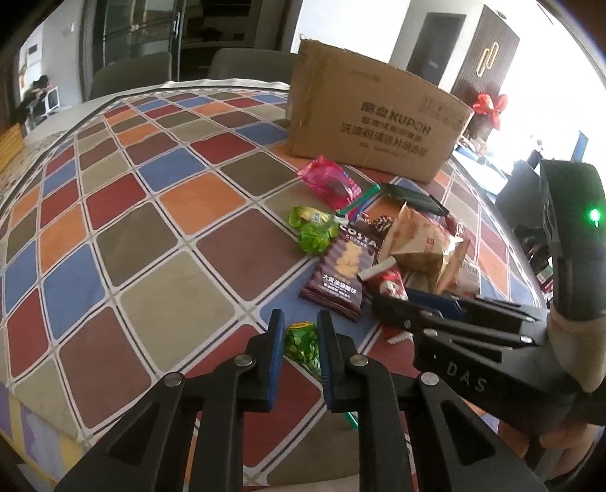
camera depth of the cardboard box at (371, 121)	23cm
far object the green lollipop at (301, 343) vs the checked tablecloth at (152, 235)	The checked tablecloth
estimated depth of the point at (355, 262)	18cm
far object the point at (233, 284) vs the point at (290, 366)	The point at (233, 284)
